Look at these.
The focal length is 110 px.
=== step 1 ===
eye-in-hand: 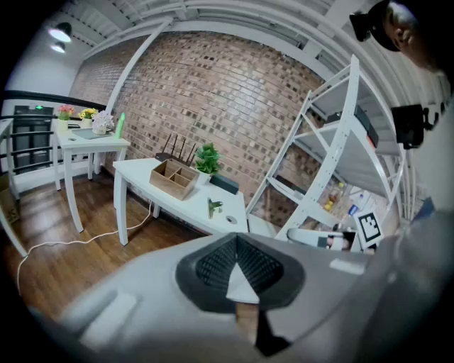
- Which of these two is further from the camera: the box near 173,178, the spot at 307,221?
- Between the box near 173,178 and the spot at 307,221, the one lying at greater depth is the spot at 307,221.
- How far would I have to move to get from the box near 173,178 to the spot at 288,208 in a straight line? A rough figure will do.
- Measured in 3D, the distance from the box near 173,178 to the spot at 288,208 is 108 cm.
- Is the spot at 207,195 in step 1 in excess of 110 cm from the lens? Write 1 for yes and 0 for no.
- 0
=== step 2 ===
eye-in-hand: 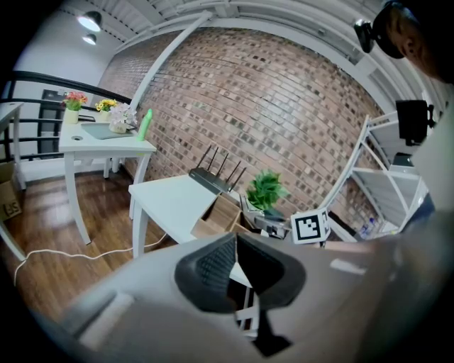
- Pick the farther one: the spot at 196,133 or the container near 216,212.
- Given the spot at 196,133 and the container near 216,212, the farther one from the lens is the spot at 196,133.
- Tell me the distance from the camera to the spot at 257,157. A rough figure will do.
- The picture puts the spot at 257,157 at a depth of 76 cm.
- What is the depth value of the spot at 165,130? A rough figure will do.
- Relative to the camera, the spot at 165,130 sits at a depth of 90 cm.
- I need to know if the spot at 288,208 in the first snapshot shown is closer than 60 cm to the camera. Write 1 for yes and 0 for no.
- 0
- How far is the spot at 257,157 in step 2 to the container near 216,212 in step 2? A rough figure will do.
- The real-world distance between the spot at 257,157 in step 2 and the container near 216,212 in step 2 is approximately 54 cm.
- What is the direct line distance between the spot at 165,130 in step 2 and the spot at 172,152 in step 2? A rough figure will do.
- The vector from the spot at 165,130 in step 2 to the spot at 172,152 in step 2 has a length of 24 cm.
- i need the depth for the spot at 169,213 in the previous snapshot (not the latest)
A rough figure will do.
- The depth of the spot at 169,213 in the previous snapshot (not the latest) is 111 cm.
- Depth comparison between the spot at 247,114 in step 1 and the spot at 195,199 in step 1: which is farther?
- Between the spot at 195,199 in step 1 and the spot at 247,114 in step 1, the one that lies farther from the camera is the spot at 247,114 in step 1.
